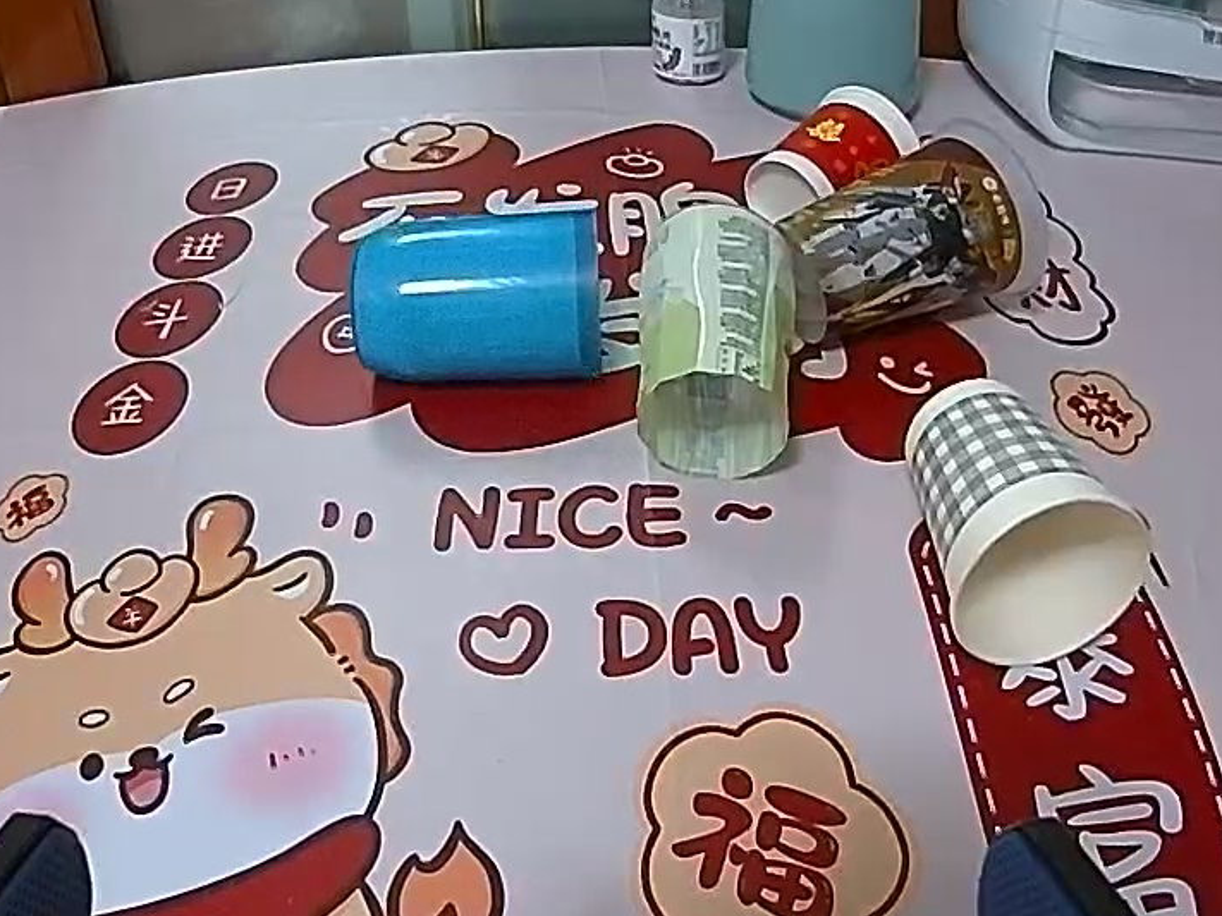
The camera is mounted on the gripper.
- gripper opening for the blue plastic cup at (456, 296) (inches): 2.8
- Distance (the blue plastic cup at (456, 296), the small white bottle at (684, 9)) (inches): 13.7
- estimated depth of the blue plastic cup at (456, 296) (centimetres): 42.4
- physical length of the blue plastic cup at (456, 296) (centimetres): 10.3
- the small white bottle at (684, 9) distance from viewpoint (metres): 0.630
